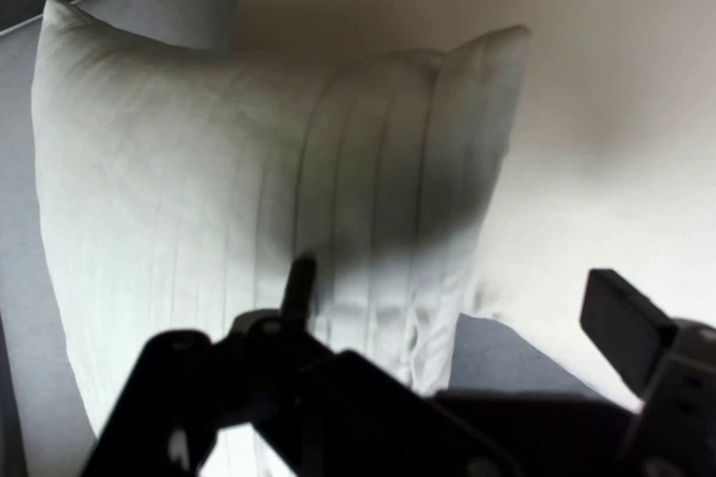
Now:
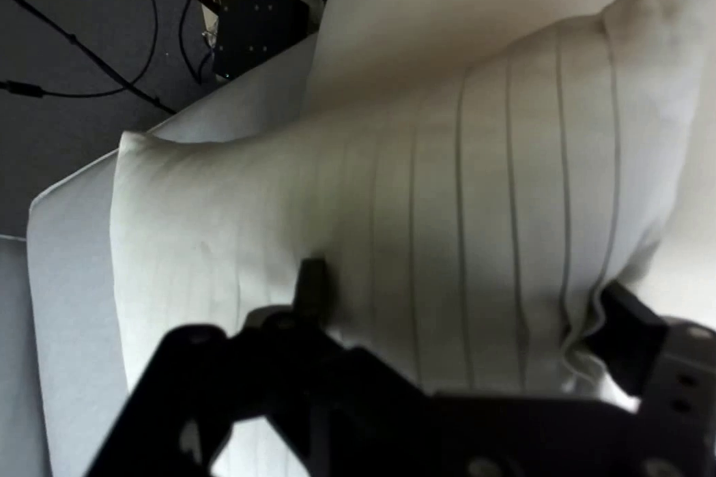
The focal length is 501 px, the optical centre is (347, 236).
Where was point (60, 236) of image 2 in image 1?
[4, 88]
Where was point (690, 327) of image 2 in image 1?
on the gripper
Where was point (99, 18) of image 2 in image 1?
out of view
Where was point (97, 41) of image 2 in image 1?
out of view
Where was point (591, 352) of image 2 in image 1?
moved
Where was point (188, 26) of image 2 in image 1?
out of view
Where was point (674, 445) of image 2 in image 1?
on the gripper
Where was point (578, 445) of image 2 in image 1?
on the gripper
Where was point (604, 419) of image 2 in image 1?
on the gripper
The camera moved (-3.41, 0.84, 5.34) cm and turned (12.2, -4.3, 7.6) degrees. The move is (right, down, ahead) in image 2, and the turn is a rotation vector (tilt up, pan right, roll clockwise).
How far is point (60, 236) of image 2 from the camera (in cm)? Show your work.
In image 1: (4, 88)
Lens distortion: small
Without the rotation = (4, 88) rotated by (-12.2, 4.3, -7.6) degrees = (57, 243)
Parallax in y = 243 - 236 = 7 px, too small to triangulate
Estimated depth ~ 57.2 cm
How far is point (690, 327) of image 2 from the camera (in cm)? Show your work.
In image 1: it moves with the camera, so can't triangulate
Estimated depth ~ 11.7 cm
